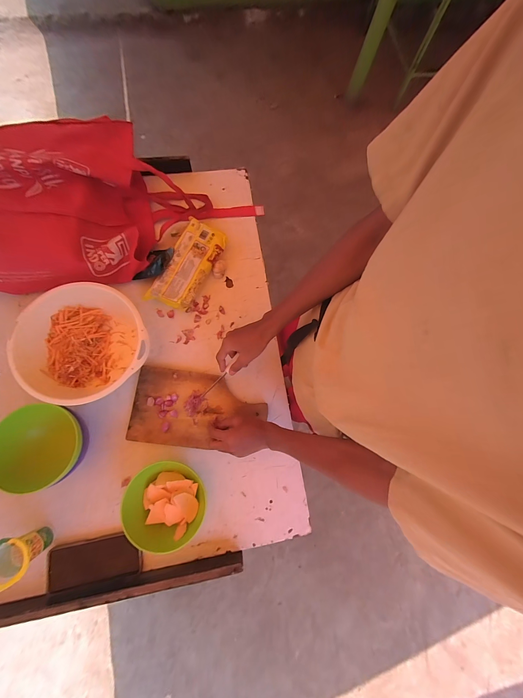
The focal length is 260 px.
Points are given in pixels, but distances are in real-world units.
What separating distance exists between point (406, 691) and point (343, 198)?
2500 millimetres

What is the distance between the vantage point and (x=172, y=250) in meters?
0.631

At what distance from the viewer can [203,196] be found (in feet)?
2.325

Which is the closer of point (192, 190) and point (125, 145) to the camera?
point (125, 145)

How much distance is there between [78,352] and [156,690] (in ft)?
4.763

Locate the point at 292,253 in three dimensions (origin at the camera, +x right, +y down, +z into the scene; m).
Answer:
(0.188, -0.580, 1.601)

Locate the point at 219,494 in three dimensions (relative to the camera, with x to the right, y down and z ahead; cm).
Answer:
(-9.0, 31.1, 56.6)

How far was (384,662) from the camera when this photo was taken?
44.85 inches

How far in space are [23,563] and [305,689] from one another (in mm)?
1385

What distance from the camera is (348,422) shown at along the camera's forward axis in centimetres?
34.5

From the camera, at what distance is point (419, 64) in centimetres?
181.6

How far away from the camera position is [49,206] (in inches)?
21.51

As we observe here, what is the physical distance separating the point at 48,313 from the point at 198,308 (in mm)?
309

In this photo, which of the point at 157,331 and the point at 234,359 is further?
the point at 157,331

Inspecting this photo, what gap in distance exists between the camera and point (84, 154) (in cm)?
56.4

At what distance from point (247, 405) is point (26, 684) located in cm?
154.8

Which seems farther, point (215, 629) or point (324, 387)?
point (215, 629)

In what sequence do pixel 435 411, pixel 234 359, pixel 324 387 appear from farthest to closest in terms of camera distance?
pixel 234 359 → pixel 324 387 → pixel 435 411

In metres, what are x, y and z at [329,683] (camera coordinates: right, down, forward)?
(0.288, 1.410, 1.116)

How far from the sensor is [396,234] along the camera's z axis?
270 millimetres

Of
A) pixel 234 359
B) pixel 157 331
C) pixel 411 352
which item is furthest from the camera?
pixel 157 331

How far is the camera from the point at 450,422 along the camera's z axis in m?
0.218

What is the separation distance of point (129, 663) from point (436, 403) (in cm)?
161.5
